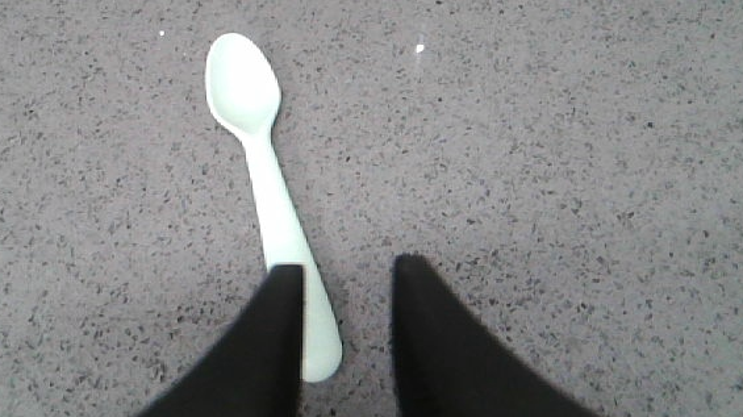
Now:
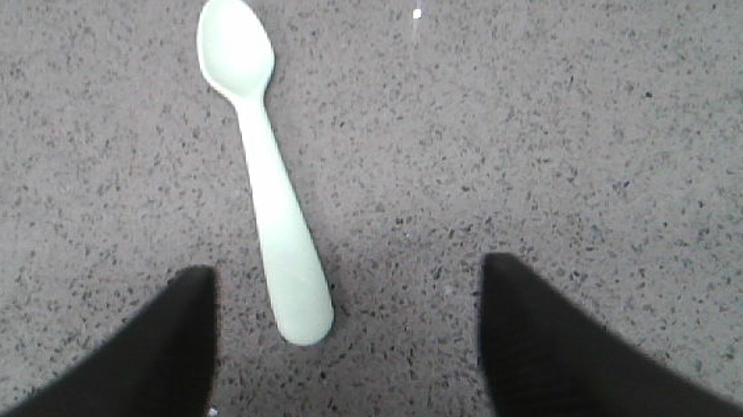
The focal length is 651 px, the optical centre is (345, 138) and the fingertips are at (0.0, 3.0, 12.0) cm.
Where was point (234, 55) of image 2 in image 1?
[242, 94]
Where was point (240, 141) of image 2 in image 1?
[248, 177]
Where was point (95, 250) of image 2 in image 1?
[106, 289]
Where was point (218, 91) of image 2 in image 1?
[227, 129]
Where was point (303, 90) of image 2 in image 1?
[309, 125]
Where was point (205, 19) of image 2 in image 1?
[213, 58]
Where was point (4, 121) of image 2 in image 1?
[17, 161]
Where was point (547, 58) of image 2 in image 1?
[549, 90]
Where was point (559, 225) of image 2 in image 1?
[565, 257]
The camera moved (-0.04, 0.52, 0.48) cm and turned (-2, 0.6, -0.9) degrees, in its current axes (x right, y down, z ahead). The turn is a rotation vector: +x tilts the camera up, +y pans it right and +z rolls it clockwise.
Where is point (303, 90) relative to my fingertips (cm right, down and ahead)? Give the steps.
In image 1: (309, 125)
Lens distortion: small
Without the rotation = (309, 125) rotated by (2, -0.6, 0.9) degrees = (302, 102)
Disparity in y = 102 − 90 = 12 px
Pixels from centre = 102 − 138 = -36 px
Depth = (focal length × move down − pixels from centre × move ahead) ÷ disparity = (651 × 0.52 − (-36) × 0.48) ÷ 12 = (338.52 − (-17.28)) ÷ 12 = 355.8 ÷ 12 = 29.7 cm
Right of the camera = (x − centre x) × depth ÷ focal length = (303 − 345) × 29.7 ÷ 651 = -1.9 cm
Down from the camera = (y − centre y) × depth ÷ focal length = (90 − 138) × 29.7 ÷ 651 = -2.2 cm
From the fingertips = (right, down, depth) − fingertips = (-1.9, -2.2, 29.7) − (0.0, 3.0, 12.0) = (-1.9, -5.2, 17.7) cm
Between the fingers? no
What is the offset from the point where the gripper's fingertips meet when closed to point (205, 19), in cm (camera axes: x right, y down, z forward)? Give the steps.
In image 1: (213, 58)
Lens distortion: small
Without the rotation = (213, 58) rotated by (2, -0.6, 0.9) degrees = (207, 32)
Disparity in y = 32 − 19 = 13 px
Pixels from centre = 32 − 138 = -106 px
Depth = (focal length × move down − pixels from centre × move ahead) ÷ disparity = (651 × 0.52 − (-106) × 0.48) ÷ 13 = (338.52 − (-50.88)) ÷ 13 = 389.4 ÷ 13 = 30.0 cm
Right of the camera = (x − centre x) × depth ÷ focal length = (205 − 345) × 30.0 ÷ 651 = -6.5 cm
Down from the camera = (y − centre y) × depth ÷ focal length = (19 − 138) × 30.0 ÷ 651 = -5.5 cm
From the fingertips = (right, down, depth) − fingertips = (-6.5, -5.5, 30.0) − (0.0, 3.0, 12.0) = (-6.5, -8.5, 18.0) cm
Between the fingers? no
